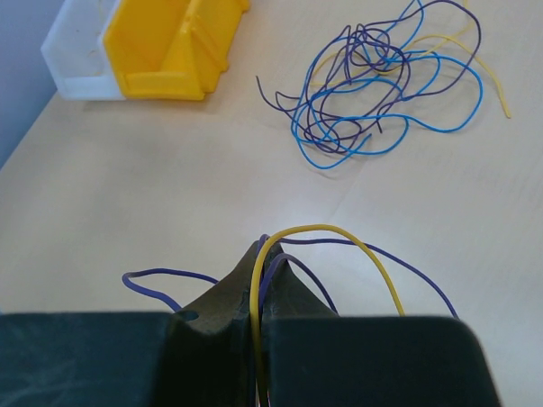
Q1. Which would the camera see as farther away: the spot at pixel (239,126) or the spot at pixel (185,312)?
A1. The spot at pixel (239,126)

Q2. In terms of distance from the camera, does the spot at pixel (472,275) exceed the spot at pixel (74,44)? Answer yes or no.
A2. No

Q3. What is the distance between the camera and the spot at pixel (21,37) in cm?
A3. 53.6 centimeters

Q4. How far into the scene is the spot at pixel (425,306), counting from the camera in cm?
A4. 24.6 centimeters

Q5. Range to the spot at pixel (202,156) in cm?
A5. 38.0 centimeters

